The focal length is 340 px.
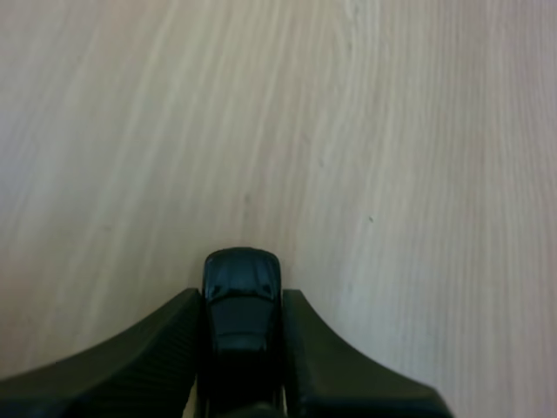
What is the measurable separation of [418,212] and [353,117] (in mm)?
50

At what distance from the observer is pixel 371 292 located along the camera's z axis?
13.3 centimetres

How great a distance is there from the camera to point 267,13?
0.157 metres

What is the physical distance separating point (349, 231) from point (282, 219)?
0.028m

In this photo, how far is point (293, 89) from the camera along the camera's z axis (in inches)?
5.89

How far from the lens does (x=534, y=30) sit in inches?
6.98

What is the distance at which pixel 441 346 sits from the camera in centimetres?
13.2

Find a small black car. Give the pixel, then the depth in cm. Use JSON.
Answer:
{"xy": [241, 279], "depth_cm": 10.8}

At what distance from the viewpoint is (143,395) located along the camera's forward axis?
68 millimetres

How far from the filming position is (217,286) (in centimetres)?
10.8

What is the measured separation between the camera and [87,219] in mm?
125

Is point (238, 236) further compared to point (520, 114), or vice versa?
point (520, 114)

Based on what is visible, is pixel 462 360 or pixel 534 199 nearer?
pixel 462 360

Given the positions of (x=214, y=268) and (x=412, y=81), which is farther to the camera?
(x=412, y=81)

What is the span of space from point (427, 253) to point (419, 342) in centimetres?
3.6

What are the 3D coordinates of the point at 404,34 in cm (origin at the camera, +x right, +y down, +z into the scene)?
(6.1, -8.8, 16.5)

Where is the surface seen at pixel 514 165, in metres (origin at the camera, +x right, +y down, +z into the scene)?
(0.110, -0.022, 0.156)

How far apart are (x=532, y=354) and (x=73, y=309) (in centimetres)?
17.8
